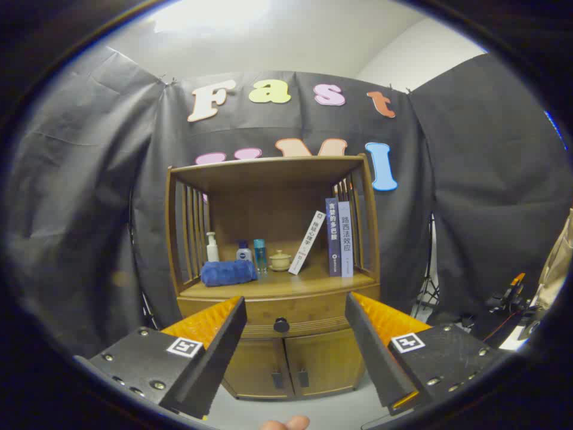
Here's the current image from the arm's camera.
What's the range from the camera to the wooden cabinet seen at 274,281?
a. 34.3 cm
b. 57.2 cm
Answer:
b
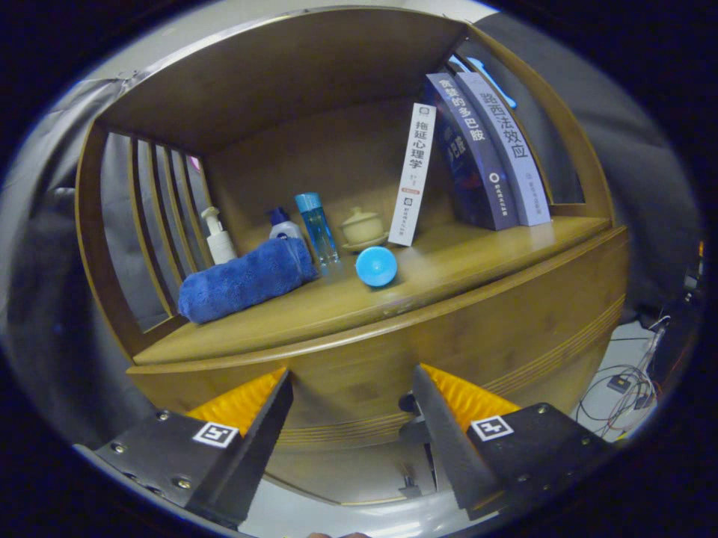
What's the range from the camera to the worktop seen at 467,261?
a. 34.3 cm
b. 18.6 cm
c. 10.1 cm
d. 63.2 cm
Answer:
b
